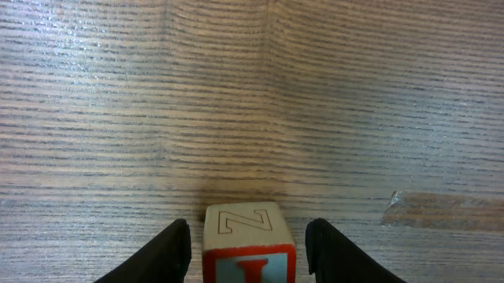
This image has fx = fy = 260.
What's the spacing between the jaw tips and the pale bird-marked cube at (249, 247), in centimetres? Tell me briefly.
Around 1.3 cm, I'd say.

